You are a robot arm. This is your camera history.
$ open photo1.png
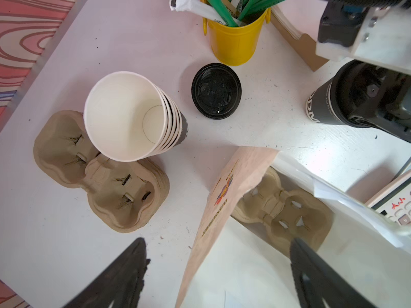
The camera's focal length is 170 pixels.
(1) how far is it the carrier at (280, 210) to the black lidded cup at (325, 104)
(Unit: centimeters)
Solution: 19.2 centimeters
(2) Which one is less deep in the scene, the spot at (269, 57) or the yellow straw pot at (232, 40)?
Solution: The yellow straw pot at (232, 40)
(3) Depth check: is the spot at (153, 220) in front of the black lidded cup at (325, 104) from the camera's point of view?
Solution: No
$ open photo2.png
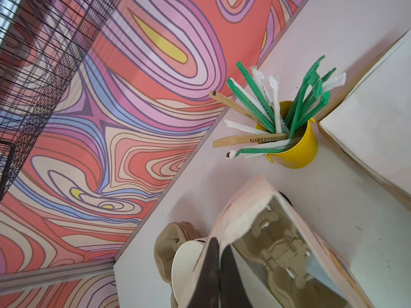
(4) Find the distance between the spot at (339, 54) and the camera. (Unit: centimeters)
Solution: 36.9 centimeters
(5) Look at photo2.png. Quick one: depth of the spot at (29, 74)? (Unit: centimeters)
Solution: 33.4 centimeters
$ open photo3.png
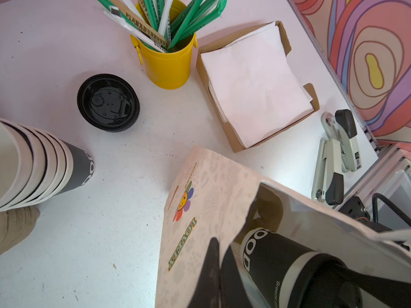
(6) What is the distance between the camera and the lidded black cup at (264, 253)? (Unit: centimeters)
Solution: 22.7 centimeters
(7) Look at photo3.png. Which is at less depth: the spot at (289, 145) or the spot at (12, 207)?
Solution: The spot at (12, 207)
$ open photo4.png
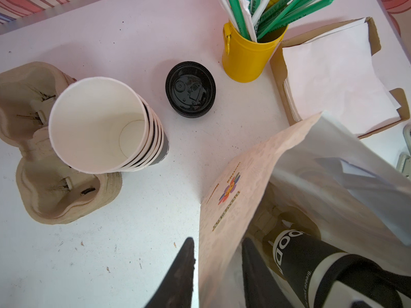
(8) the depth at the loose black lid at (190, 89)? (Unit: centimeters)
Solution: 33.0 centimeters
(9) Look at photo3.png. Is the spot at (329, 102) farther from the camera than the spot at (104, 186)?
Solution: Yes
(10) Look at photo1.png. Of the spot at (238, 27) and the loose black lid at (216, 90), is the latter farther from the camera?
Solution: Yes
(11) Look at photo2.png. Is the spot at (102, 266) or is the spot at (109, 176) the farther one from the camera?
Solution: The spot at (102, 266)
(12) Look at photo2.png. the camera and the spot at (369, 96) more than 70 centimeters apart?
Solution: No
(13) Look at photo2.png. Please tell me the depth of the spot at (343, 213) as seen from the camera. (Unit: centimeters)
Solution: 29.6 centimeters
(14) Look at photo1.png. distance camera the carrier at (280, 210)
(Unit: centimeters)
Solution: 32.3 centimeters
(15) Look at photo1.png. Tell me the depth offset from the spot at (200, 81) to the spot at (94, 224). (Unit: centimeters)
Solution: 7.7 centimeters
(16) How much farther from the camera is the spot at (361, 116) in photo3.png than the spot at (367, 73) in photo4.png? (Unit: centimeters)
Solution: 17.6 centimeters
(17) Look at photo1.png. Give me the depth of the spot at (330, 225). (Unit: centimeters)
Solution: 29.6 centimeters
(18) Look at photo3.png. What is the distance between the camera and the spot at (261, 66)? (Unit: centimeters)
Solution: 36.9 centimeters
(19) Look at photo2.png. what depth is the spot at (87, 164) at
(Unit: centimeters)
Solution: 47.5 centimeters
